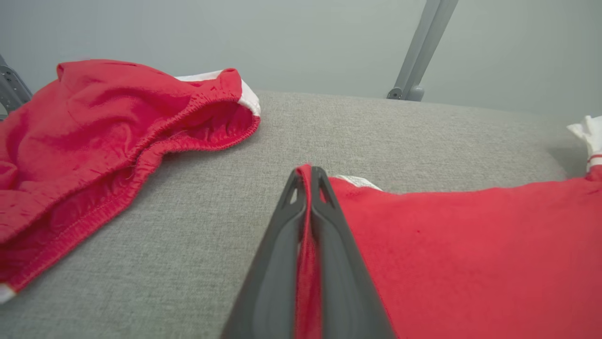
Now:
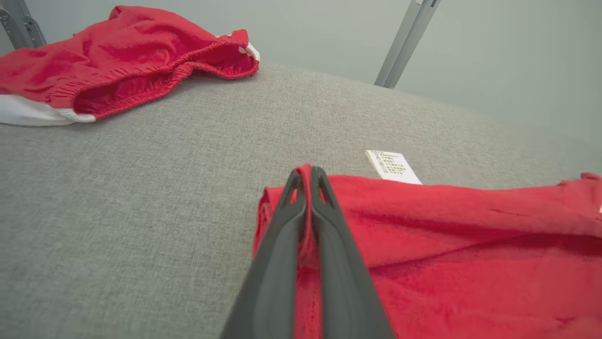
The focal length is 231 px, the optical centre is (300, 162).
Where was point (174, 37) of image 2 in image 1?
[135, 102]
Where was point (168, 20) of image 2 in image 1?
[124, 79]
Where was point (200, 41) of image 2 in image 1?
[173, 99]
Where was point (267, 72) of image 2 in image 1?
[272, 120]
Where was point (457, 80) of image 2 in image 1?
[494, 67]
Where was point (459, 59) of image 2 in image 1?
[496, 42]
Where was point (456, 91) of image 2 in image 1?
[494, 79]
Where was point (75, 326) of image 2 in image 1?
out of view
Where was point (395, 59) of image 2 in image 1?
[418, 52]
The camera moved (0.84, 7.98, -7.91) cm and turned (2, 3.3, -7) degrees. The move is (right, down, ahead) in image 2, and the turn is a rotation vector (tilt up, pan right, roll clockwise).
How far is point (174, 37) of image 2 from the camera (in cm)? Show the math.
Match in image 1: (135, 102)
Lens distortion: small
Without the rotation = (135, 102) rotated by (-2, -3.3, 7) degrees = (124, 87)
Shift in x = 124 − 174 = -50 px
Pixels from centre = 124 − 300 = -176 px
Depth = (focal length × move right − pixels from centre × move ahead) / shift = (231 × 0.84 − (-176) × (-7.91)) / (-50) = (194.04 − 1392.16) / (-50) = -1198.12 / (-50) = 24.0 cm
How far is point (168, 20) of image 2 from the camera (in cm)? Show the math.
Match in image 1: (124, 79)
Lens distortion: small
Without the rotation = (124, 79) rotated by (-2, -3.3, 7) degrees = (116, 62)
Shift in x = 116 − 168 = -52 px
Pixels from centre = 116 − 300 = -184 px
Depth = (focal length × move right − pixels from centre × move ahead) / shift = (231 × 0.84 − (-184) × (-7.91)) / (-52) = (194.04 − 1455.44) / (-52) = -1261.4 / (-52) = 24.3 cm
